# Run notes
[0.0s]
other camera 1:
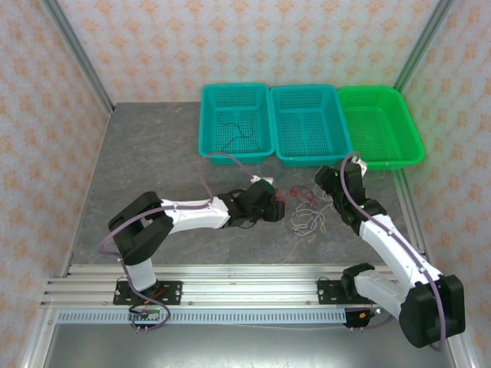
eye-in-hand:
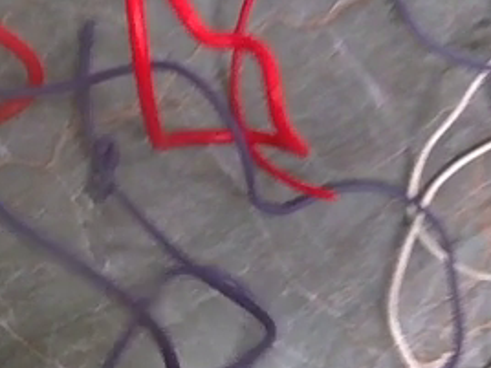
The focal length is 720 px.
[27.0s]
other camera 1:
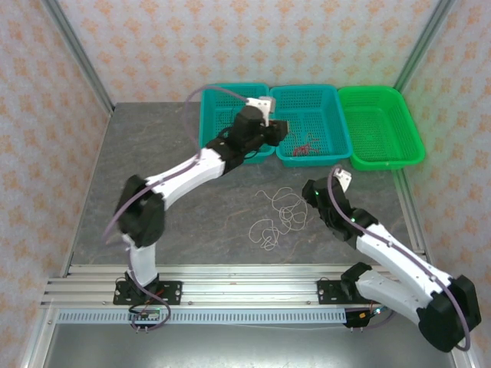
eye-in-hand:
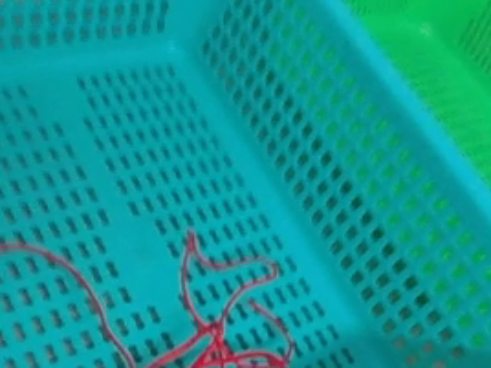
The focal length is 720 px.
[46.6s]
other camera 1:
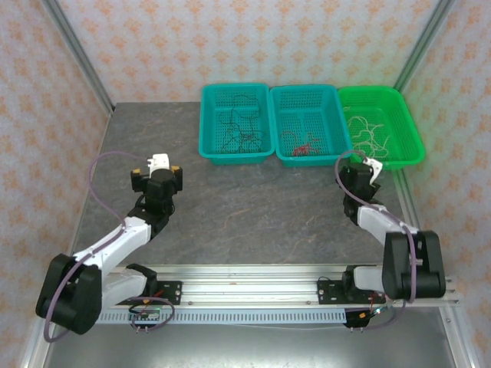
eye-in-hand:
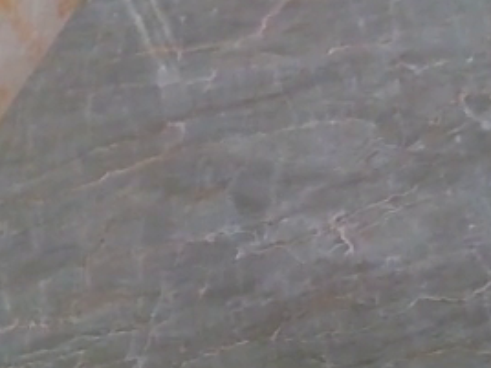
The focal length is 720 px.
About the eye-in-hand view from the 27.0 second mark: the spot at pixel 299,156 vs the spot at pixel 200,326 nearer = The spot at pixel 200,326
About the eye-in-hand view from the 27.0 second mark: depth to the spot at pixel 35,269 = 0.354m
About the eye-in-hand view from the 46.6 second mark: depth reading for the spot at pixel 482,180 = 0.299m
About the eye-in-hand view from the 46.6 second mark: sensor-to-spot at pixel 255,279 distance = 0.300m
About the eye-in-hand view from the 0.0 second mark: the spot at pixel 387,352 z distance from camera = 0.171m
